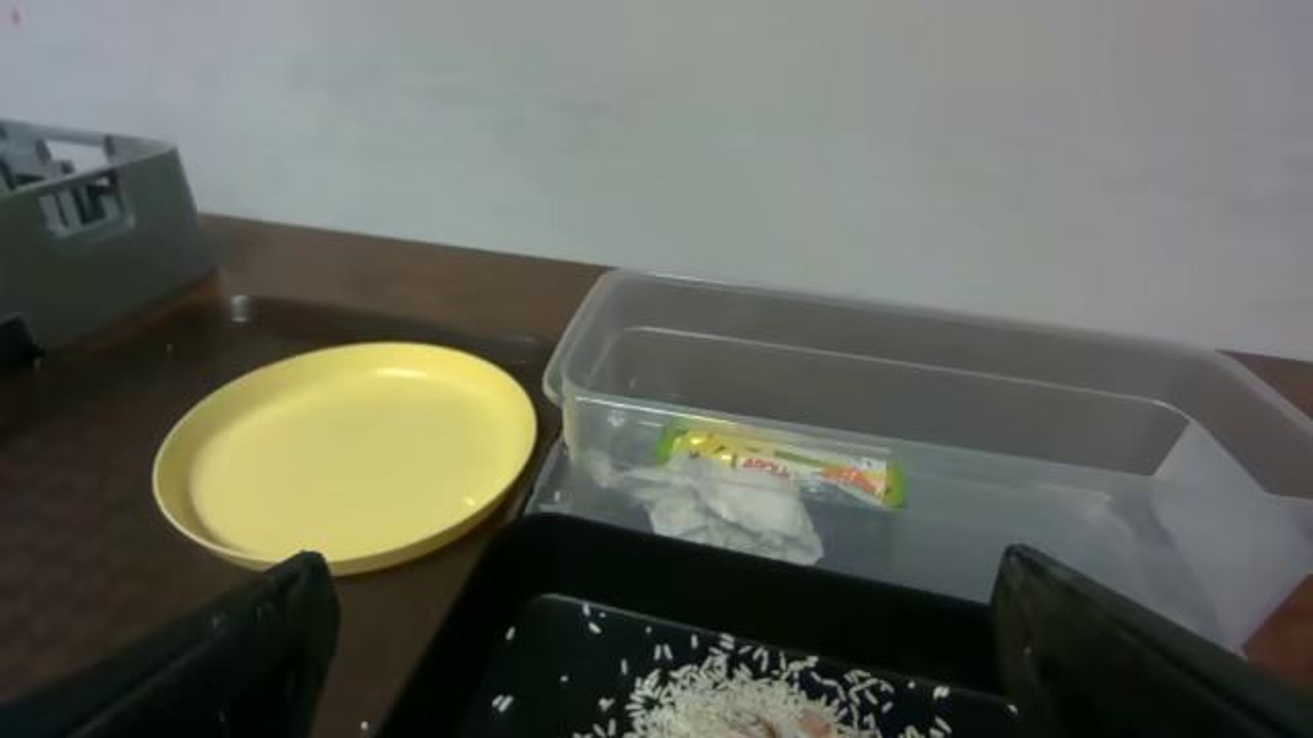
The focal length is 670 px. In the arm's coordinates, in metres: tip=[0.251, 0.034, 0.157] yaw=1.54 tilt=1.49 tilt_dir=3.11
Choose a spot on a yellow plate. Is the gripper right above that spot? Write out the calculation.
Yellow plate: pixel (343, 458)
Spot straight below the gripper: below the picture
Gap right in the picture ≈ -0.161 m
Gap up in the picture ≈ 0.224 m
Picture right, in the arm's axes = (cos(yaw), sin(yaw)) = (cos(1.54), sin(1.54)) = (0.031, 1.000)
Picture up, in the arm's axes = (-sin(yaw), cos(yaw)) = (-1.000, 0.031)
Move = gap right · picture right + gap up · picture up = -0.161 · (0.031, 1.000) + 0.224 · (-1.000, 0.031) = (-0.229, -0.154) m
Target = tip + move = (0.251, 0.034) + (-0.229, -0.154) = (0.022, -0.120) m
Distance to move = √((-0.229)² + (-0.154)²) = 0.276 m
Lined up (within 0.02 m)? 0.276 ≥ 0.02, so no
